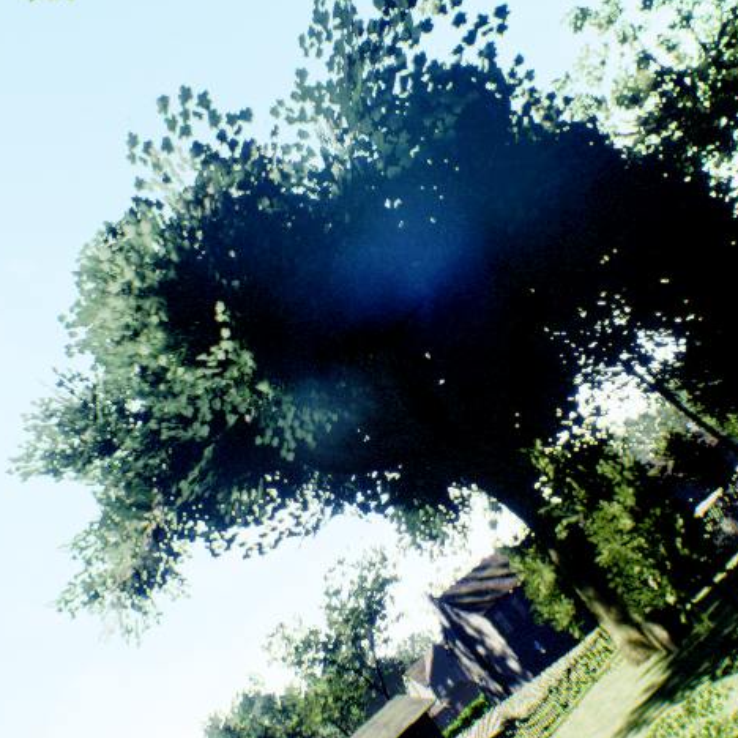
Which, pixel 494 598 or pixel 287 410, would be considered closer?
pixel 287 410

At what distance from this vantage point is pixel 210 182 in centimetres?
2328

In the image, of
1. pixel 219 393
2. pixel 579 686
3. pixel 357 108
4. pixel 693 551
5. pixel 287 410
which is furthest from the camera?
pixel 579 686

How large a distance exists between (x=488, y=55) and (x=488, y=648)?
52694mm

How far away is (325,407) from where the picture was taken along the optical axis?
17.8 metres

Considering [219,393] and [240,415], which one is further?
[240,415]

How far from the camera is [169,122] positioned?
2528 centimetres

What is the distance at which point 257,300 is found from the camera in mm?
19799

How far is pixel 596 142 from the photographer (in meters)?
29.7

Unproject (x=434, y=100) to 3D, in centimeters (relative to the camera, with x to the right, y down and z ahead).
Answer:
(204, -864, 1579)

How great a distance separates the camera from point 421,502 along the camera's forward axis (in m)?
33.4

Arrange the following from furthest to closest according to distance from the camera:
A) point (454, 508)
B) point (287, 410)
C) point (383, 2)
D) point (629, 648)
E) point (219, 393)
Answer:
point (454, 508) > point (629, 648) > point (219, 393) > point (287, 410) > point (383, 2)

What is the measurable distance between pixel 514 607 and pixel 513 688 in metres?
7.16

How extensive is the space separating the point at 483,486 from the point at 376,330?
1031 centimetres

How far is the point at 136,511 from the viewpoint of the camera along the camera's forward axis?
2667cm

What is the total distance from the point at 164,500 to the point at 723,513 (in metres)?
39.5

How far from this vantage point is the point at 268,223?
22.3 m

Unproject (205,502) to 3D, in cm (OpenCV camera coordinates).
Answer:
(-943, 751, 2899)

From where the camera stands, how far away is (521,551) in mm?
30230

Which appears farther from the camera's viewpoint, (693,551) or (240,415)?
(240,415)

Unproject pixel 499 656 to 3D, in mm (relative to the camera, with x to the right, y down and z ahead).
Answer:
(12427, 27701, 50631)

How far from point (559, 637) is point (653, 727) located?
130 ft

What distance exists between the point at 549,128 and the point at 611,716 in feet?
101
